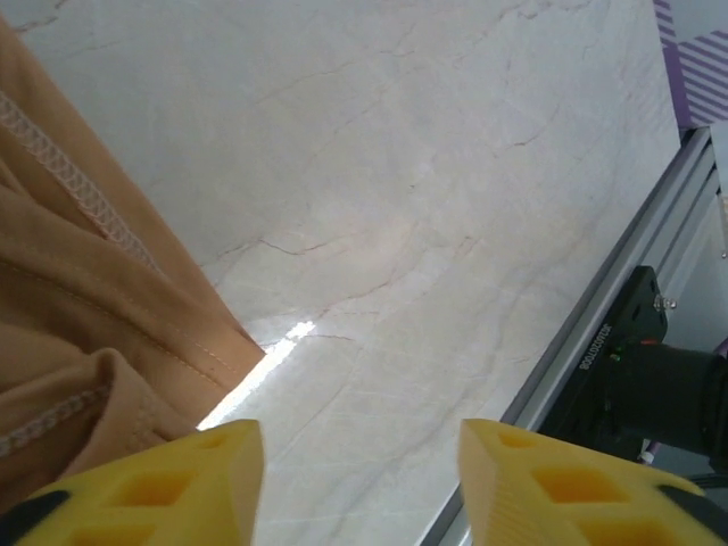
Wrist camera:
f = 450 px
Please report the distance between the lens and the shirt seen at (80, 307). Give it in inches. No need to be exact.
5 inches or so.

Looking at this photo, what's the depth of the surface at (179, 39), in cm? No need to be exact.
14 centimetres or so.

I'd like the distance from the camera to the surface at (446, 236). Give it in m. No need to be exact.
It's about 0.21 metres away.

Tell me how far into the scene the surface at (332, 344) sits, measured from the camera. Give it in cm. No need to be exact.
Around 18 centimetres.

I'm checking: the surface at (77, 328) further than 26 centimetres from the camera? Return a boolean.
False

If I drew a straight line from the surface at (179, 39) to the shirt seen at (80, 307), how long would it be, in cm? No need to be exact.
That's roughly 9 centimetres.

